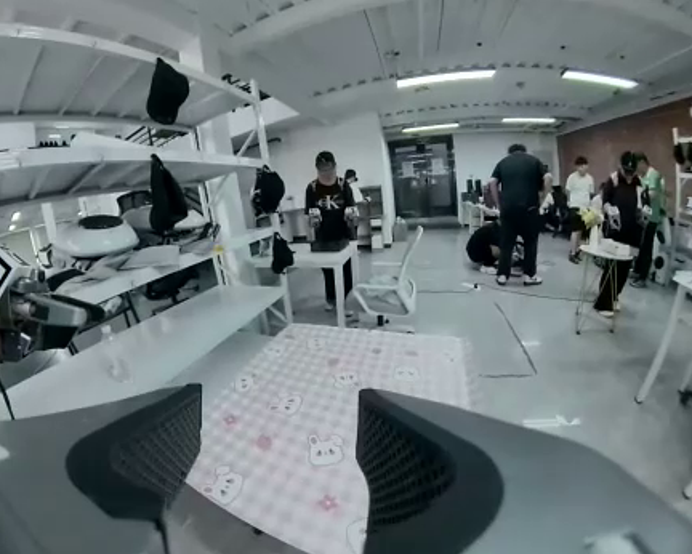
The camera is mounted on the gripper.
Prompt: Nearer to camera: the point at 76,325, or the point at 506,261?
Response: point at 76,325

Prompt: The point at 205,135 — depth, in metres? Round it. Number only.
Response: 1.4

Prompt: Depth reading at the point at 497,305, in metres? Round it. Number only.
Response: 2.4

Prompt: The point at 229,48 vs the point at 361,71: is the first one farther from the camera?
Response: nope

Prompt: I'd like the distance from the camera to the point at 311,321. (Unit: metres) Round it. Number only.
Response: 2.3

